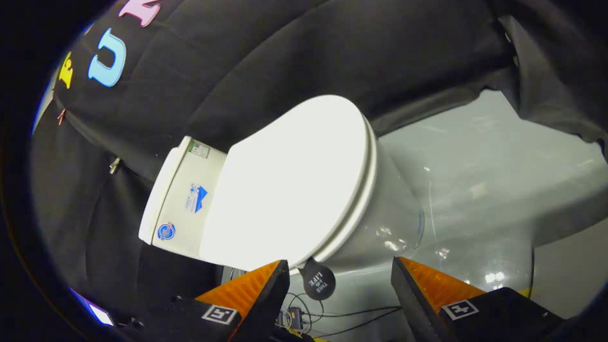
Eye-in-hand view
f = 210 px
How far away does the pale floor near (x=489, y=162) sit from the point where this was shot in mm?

387

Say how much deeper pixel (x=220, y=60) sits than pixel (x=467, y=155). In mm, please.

120

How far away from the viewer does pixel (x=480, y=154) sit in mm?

415

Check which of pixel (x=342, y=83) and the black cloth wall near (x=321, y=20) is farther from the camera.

pixel (x=342, y=83)

